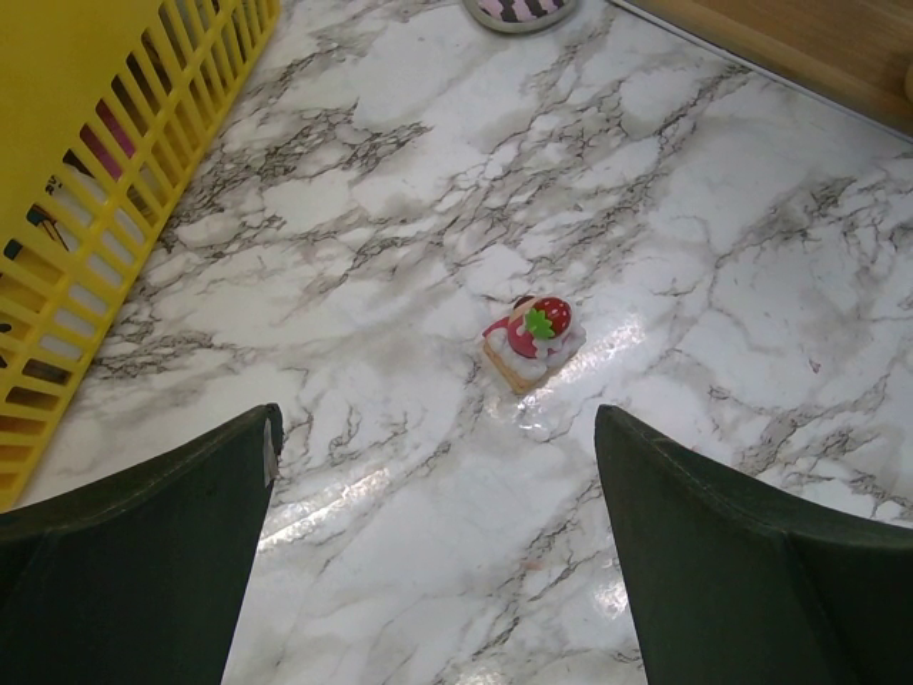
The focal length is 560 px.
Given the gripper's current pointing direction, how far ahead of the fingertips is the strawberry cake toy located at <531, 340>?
11.2 cm or so.

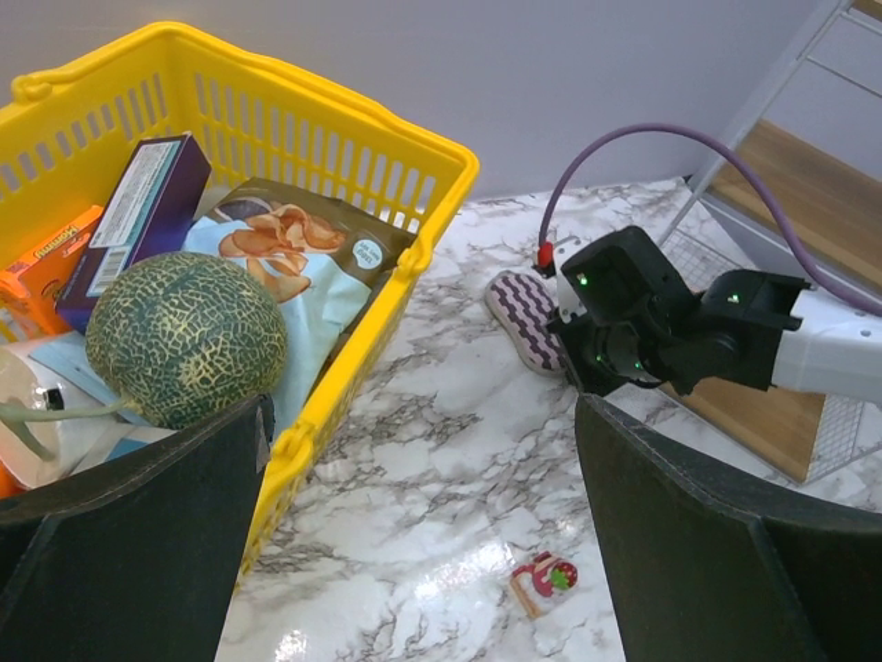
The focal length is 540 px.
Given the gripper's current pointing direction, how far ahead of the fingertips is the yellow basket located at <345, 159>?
36.9 cm or so.

